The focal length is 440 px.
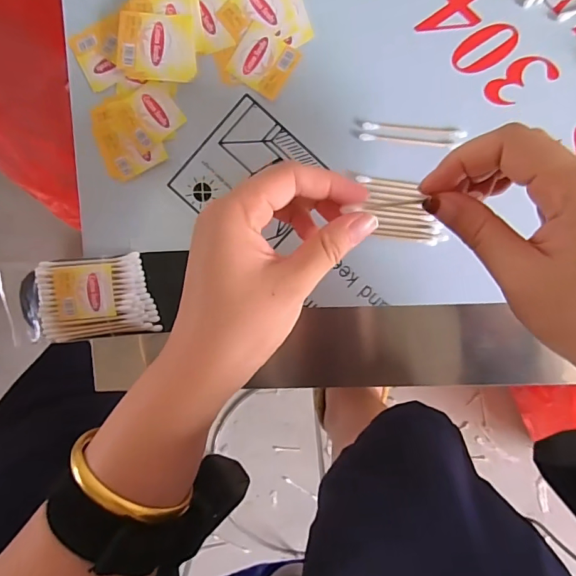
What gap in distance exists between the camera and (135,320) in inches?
13.12

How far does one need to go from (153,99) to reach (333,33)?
0.138 meters

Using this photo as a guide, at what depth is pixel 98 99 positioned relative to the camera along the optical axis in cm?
32.0

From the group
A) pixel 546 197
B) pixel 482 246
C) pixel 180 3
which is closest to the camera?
pixel 546 197

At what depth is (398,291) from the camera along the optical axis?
33.1cm

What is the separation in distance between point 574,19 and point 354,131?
0.166 m

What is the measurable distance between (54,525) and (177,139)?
0.820ft

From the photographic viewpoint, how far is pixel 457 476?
0.730 ft

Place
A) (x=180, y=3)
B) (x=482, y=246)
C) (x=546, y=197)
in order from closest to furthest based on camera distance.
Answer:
(x=546, y=197) < (x=482, y=246) < (x=180, y=3)

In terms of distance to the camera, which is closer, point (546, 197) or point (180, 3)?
point (546, 197)

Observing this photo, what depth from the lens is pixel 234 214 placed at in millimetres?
212

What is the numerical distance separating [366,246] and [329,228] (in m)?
0.110

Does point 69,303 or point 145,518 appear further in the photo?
point 69,303

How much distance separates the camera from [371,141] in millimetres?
315

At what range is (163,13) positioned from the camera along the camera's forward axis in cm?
29.9

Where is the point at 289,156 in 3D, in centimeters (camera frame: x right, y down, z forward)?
(0.1, -9.7, 32.2)

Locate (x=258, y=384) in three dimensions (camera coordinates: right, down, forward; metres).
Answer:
(-0.041, 0.134, 0.624)

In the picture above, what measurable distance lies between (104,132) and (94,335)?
153 mm

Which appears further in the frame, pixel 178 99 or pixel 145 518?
pixel 178 99

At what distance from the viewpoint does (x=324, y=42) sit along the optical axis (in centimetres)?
30.8

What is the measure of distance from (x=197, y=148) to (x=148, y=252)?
87 millimetres

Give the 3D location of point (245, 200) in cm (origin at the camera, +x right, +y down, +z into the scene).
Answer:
(-2.1, -4.3, 21.4)

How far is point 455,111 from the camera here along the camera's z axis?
0.305m
